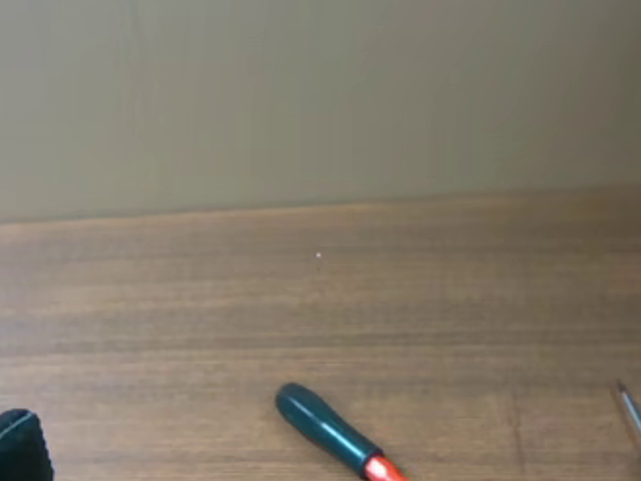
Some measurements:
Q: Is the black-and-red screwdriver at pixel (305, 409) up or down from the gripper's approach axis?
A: Down
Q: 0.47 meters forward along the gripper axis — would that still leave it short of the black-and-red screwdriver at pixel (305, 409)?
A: No
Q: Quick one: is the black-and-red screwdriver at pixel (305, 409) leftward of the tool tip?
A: Yes
